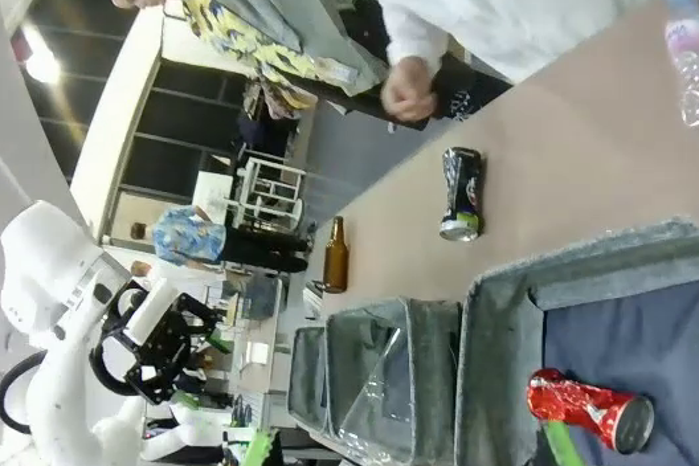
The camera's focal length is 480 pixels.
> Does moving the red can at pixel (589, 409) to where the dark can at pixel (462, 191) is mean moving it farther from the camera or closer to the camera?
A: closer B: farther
B
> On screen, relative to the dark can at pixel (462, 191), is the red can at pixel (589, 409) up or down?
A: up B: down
B
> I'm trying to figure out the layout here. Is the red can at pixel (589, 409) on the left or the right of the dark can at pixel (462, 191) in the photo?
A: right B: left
A
